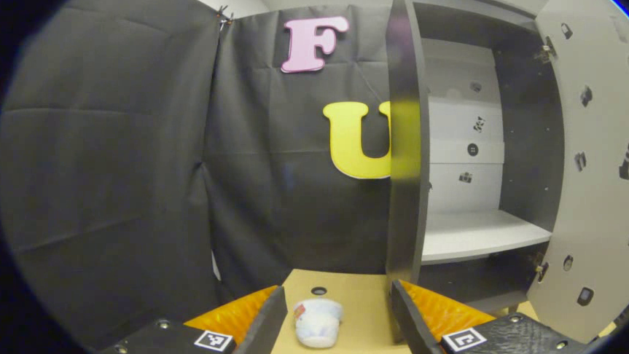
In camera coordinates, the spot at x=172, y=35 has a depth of 732 millimetres.
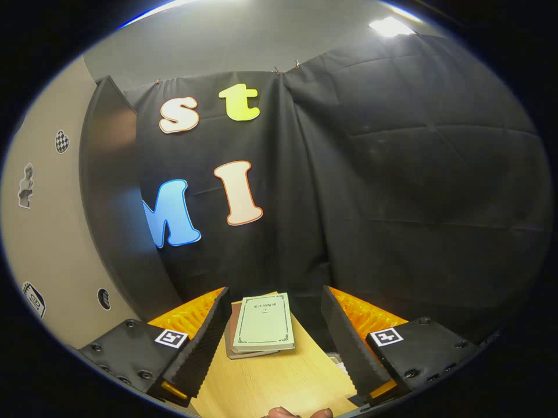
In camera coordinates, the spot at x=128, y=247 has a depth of 332 millimetres.
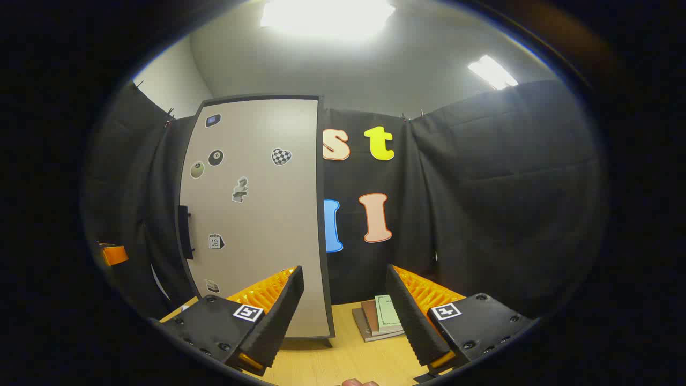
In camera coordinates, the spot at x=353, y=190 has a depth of 1160 millimetres.
